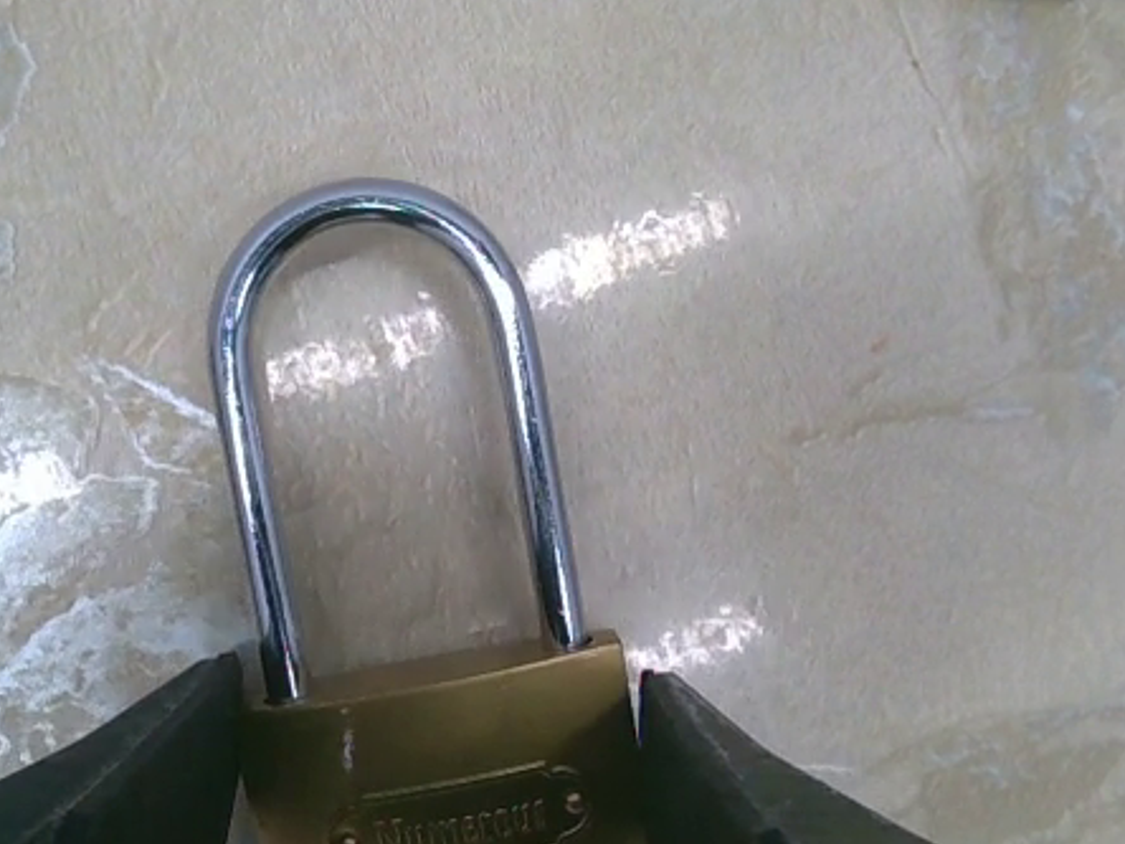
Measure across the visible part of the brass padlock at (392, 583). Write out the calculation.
True span ≈ 4.6 cm
Edges: (257, 605), (570, 556)
Apparent span = sqrt((570 - 257)^2 + (605 - 556)^2) = 317 px
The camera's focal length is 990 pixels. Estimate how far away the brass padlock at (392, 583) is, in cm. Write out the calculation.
Depth = focal length * true span / apparent span = 990 * 4.6 / 317 = 14.4 cm
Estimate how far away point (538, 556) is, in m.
0.15
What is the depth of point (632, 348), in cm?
15.8
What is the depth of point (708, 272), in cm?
15.9
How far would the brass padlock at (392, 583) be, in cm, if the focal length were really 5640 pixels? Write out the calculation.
Depth = focal length * true span / apparent span = 5640 * 4.6 / 317 = 81.8 cm
